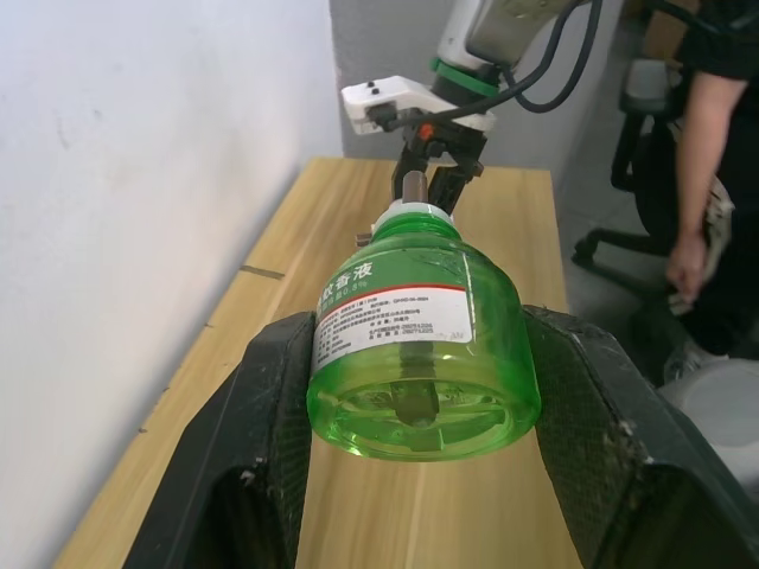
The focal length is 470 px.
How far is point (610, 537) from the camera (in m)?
0.062
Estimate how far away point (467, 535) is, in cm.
27.0
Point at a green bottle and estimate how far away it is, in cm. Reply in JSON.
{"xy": [422, 362], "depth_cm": 6.9}
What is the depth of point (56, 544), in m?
0.286
